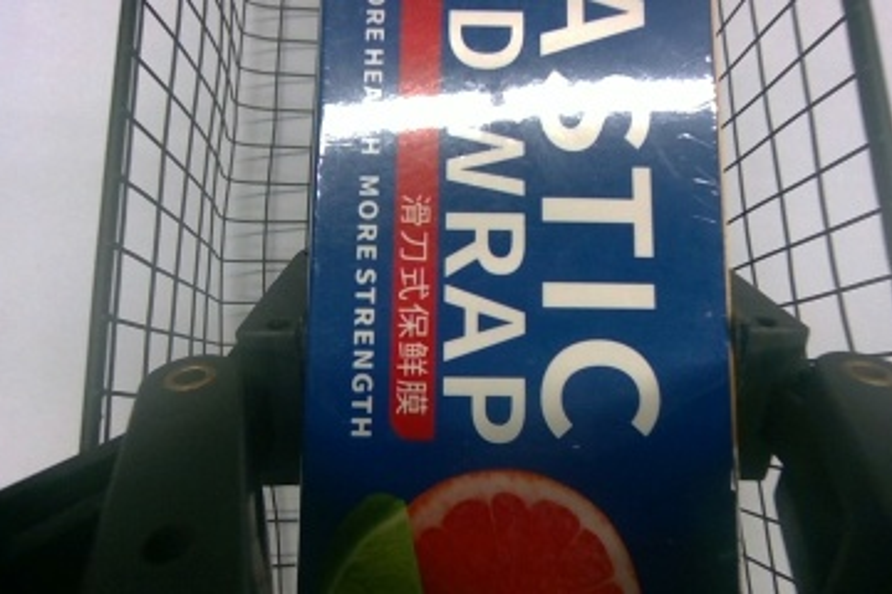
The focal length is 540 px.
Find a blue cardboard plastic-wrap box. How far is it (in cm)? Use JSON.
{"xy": [521, 298], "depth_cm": 5.7}
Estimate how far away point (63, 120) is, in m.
0.178
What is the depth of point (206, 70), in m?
0.181
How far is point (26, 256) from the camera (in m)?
0.170
